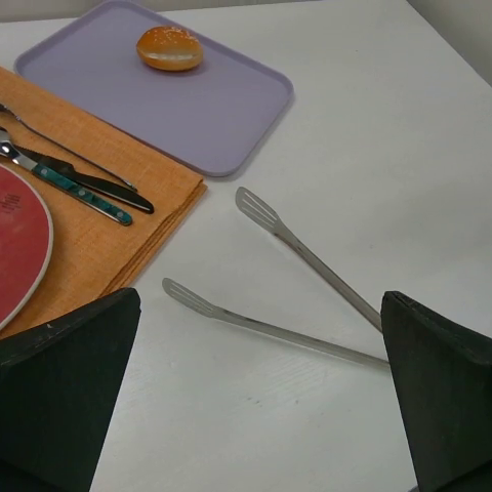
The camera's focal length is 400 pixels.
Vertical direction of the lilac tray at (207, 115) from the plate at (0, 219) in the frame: up
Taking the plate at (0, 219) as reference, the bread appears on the right side in the photo.
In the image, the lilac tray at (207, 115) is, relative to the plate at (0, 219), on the right.
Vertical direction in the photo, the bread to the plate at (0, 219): down.
